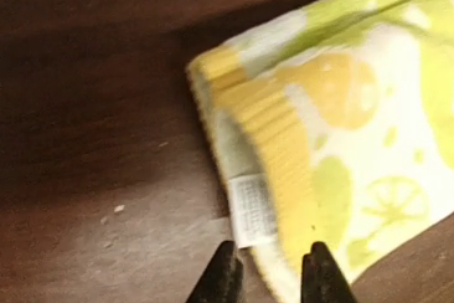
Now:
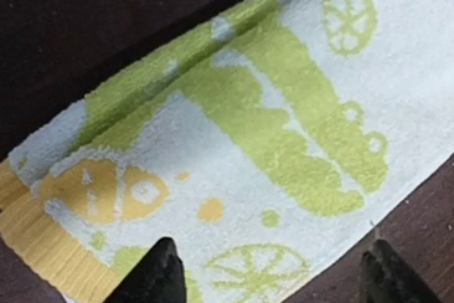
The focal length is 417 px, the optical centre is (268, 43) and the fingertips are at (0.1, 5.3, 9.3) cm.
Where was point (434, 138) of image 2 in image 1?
out of view
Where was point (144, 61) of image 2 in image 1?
out of view
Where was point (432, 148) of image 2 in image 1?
out of view
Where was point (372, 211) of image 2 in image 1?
out of view
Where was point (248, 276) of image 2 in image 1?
[389, 207]
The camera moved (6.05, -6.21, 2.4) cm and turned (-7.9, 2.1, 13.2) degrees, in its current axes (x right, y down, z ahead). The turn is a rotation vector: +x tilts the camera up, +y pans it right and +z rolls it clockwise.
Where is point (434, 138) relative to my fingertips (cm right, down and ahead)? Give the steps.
In image 1: out of view, so can't triangulate
Estimated depth ≈ 20.7 cm
Right of the camera ≈ 8.9 cm
Down from the camera ≈ 5.1 cm
Offset = (right, down, depth) − fingertips = (8.9, 5.1, 20.7) − (0.1, 5.3, 9.3) = (8.8, -0.2, 11.4) cm
If I closed now, would that point be between the fingertips? no
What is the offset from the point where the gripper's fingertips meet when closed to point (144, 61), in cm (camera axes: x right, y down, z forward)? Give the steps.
In image 1: out of view, so can't triangulate
Estimated depth ≈ 15.4 cm
Right of the camera = (x − centre x) × depth ÷ focal length = (144 − 268) × 15.4 ÷ 417 = -4.6 cm
Down from the camera = (y − centre y) × depth ÷ focal length = (61 − 43) × 15.4 ÷ 417 = 0.7 cm
Offset = (right, down, depth) − fingertips = (-4.6, 0.7, 15.4) − (0.1, 5.3, 9.3) = (-4.7, -4.6, 6.1) cm
If I closed now, would that point be between the fingertips? no
